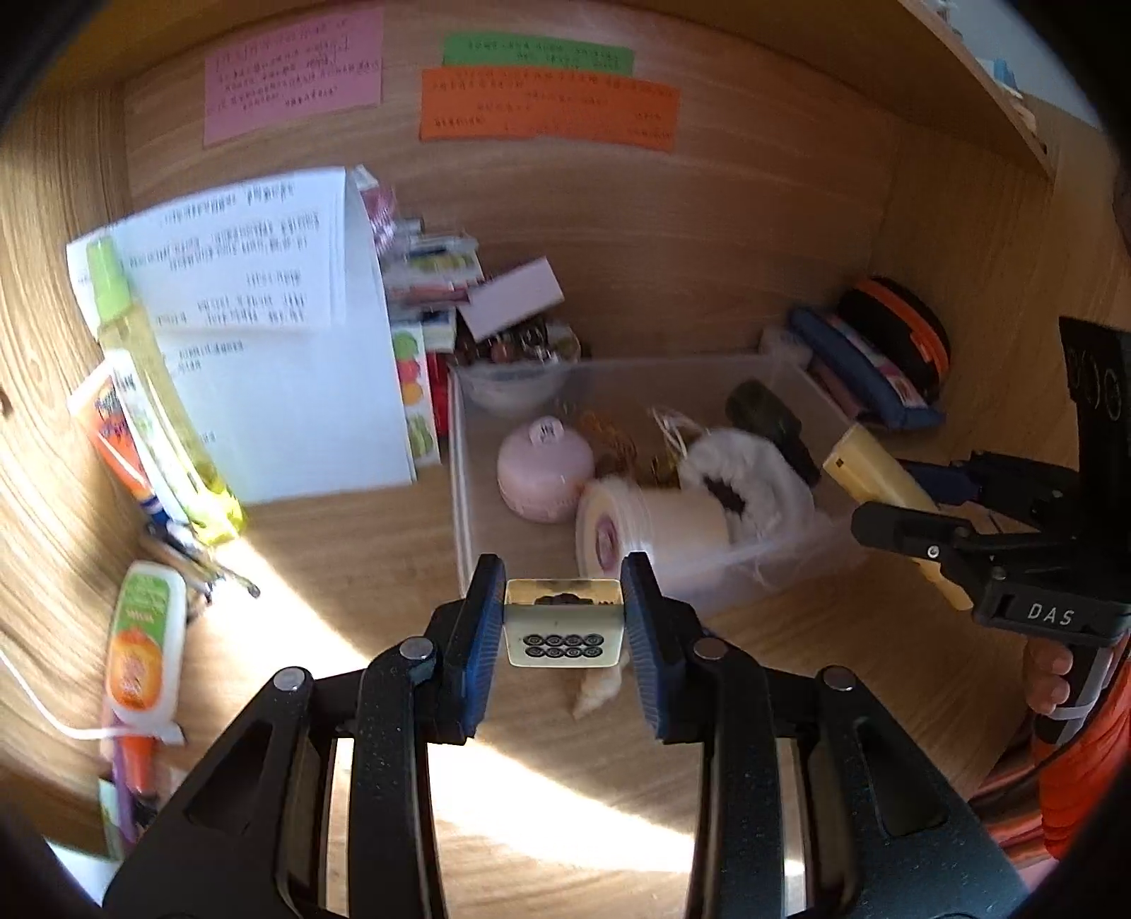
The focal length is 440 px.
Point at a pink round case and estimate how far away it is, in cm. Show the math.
Position in the image: (543, 469)
Edges: (518, 515), (566, 425)
Size in pixels = sqrt((566 - 518)^2 + (515 - 425)^2) = 102 px
Real size ≈ 6.3 cm
Depth = focal length * real size / size in pixels = 440 * 6.3 / 102 = 27.2 cm
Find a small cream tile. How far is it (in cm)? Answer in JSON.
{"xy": [564, 631], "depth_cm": 10.9}
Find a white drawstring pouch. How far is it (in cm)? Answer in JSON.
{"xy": [750, 476], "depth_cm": 23.7}
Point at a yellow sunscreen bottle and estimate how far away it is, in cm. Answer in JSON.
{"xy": [881, 481], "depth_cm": 14.3}
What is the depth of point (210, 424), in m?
0.212
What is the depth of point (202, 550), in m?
0.218
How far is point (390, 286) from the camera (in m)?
0.217
